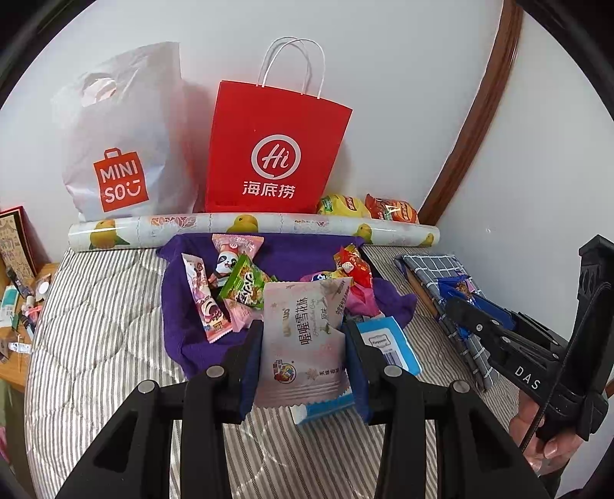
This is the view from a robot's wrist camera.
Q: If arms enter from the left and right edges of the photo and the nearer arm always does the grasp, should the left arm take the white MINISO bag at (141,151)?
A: yes
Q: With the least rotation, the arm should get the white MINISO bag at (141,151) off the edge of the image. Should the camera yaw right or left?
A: right
